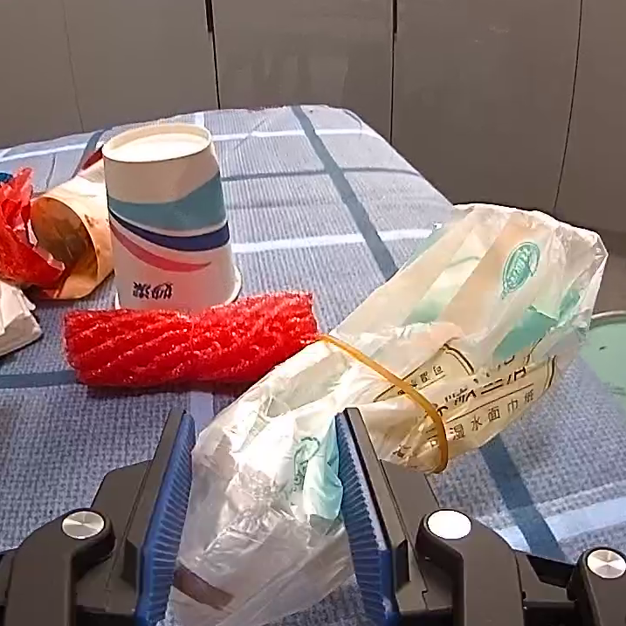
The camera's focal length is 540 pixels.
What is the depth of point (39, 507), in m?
0.171
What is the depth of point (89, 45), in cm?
128.0
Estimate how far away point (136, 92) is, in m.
1.323
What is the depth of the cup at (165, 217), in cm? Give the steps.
Real size: about 5.5 cm
Edge pixels: (109, 223), (226, 211)
Size in the image = sqrt((226 - 109)^2 + (223 - 211)^2) = 118 px
Distance from the camera = focal length * real size / size in the image = 540 * 5.5 / 118 = 25.2 cm
